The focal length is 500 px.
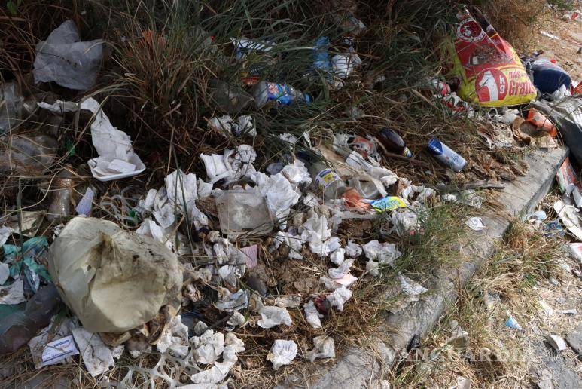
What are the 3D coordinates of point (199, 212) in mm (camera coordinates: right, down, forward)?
(-386, 78, 2088)

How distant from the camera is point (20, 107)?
213 centimetres

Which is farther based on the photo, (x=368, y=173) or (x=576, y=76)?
(x=576, y=76)

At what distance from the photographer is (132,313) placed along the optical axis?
1.62 metres

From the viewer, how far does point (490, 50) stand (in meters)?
3.33

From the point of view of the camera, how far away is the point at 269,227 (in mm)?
2158

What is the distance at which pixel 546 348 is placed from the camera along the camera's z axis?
2340 mm

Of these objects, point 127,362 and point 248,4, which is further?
point 248,4

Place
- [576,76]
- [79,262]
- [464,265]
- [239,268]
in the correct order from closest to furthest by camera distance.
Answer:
[79,262] < [239,268] < [464,265] < [576,76]

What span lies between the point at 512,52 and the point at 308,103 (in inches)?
69.4

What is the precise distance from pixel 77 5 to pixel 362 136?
1599 mm

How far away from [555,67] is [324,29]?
2133mm

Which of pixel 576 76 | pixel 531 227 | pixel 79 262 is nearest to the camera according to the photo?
pixel 79 262

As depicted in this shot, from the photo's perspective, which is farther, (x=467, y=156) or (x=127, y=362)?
(x=467, y=156)

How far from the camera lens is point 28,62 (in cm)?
226

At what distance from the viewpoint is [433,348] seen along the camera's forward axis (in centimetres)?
206

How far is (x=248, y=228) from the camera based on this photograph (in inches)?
84.0

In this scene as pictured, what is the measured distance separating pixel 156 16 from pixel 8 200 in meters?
1.07

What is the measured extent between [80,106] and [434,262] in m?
1.68

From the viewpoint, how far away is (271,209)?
2186 mm

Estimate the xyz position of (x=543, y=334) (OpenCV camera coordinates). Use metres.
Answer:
(1.22, 0.67, 2.39)

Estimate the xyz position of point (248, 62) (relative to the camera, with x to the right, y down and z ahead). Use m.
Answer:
(-0.20, -0.63, 2.37)

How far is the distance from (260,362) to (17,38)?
1742 mm
